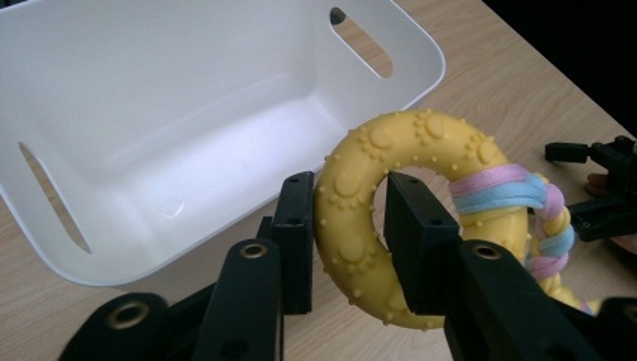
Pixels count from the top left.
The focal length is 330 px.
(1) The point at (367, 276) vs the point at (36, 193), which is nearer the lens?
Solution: The point at (367, 276)
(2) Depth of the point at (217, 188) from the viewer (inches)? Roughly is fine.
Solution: Approximately 12 inches
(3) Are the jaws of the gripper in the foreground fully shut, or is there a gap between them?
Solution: There is a gap between them
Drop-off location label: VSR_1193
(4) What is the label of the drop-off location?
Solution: VSR_1193
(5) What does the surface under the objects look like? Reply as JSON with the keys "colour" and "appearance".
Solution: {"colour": "light brown", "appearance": "wood grain"}
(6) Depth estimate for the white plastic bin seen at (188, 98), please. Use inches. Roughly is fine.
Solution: Approximately 12 inches
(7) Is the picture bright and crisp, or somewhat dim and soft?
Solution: Somewhat dim and soft
